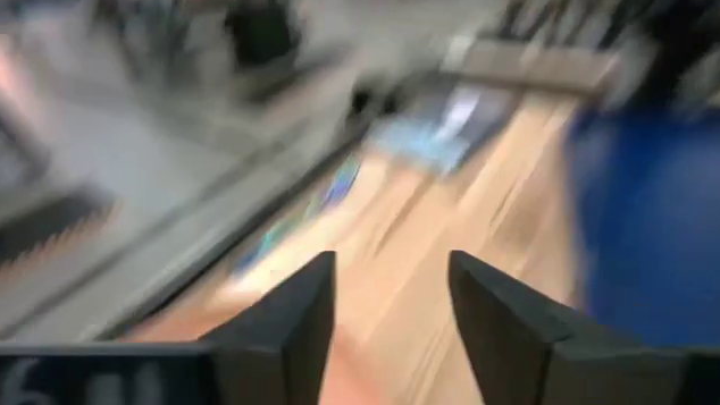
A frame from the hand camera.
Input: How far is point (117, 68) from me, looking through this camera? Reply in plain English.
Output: Estimated at 3.31 m.
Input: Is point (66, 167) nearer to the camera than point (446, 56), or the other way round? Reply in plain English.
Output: Point (446, 56) sits closer.
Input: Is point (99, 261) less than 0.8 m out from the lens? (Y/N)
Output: N
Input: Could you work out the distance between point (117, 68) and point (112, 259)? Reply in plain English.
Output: It's about 2.48 m.
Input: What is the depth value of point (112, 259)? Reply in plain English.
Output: Approximately 1.61 m.
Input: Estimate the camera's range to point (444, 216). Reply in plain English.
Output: Its depth is about 0.41 m.
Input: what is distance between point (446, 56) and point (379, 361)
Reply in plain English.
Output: 0.61 m or so.
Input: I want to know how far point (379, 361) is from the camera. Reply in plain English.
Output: 0.30 m, roughly.
